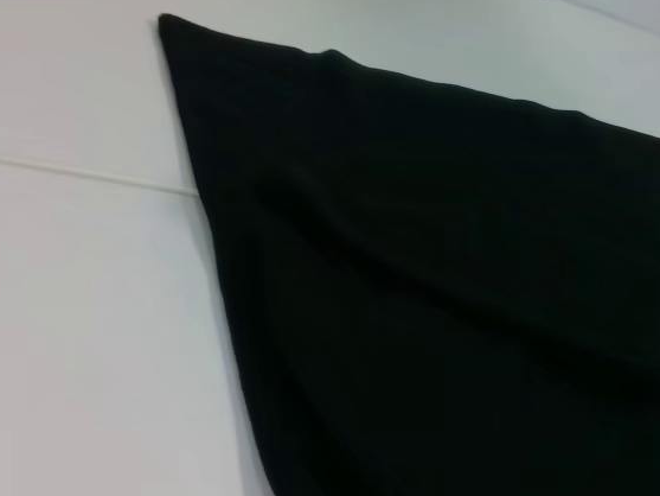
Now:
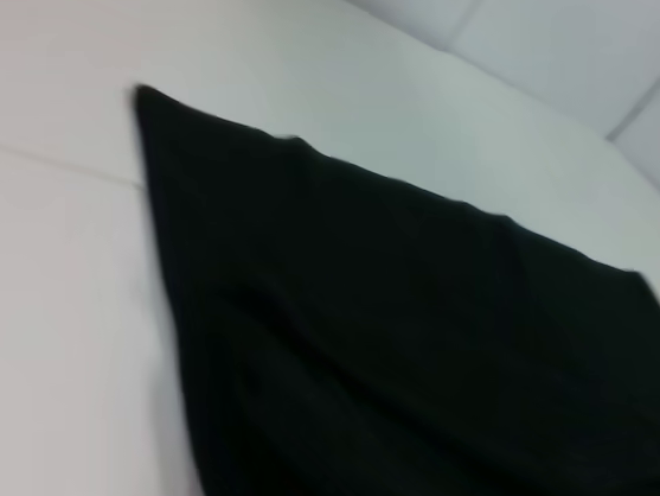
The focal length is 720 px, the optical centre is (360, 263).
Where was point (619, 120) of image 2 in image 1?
out of view
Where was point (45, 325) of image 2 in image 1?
[101, 396]
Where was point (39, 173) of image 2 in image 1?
[98, 208]
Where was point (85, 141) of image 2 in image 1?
[152, 163]
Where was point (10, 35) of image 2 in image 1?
[67, 56]
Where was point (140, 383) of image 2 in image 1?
[218, 458]
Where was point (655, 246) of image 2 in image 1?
out of view
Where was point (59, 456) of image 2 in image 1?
out of view
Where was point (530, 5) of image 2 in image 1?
out of view
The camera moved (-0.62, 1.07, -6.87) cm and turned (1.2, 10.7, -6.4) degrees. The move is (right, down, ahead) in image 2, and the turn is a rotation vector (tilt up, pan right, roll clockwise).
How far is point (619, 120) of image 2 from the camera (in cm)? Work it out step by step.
Match in image 1: out of view, so can't triangulate
Estimated depth ≈ 123.9 cm
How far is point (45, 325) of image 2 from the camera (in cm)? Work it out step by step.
Match in image 1: (101, 396)
Lens distortion: small
Corrected for the turn = (101, 396) rotated by (-1.2, -10.7, 6.4) degrees = (-81, 384)
Disparity in x = -81 - 45 = -126 px
Pixels from centre = -81 - 360 = -441 px
Depth = (focal length * move right - pixels from centre * move ahead) / disparity = (720 * (-0.62) - (-441) * (-6.87)) / (-126) = (-446.4 - 3029.67) / (-126) = -3476.07 / (-126) = 27.6 cm
